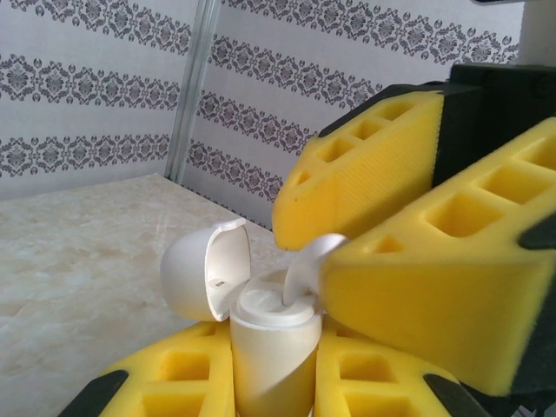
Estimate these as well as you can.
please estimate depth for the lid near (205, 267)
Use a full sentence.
The estimated depth of the lid near (205, 267) from the camera is 71 mm.
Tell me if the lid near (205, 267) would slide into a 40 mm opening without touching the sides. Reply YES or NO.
YES
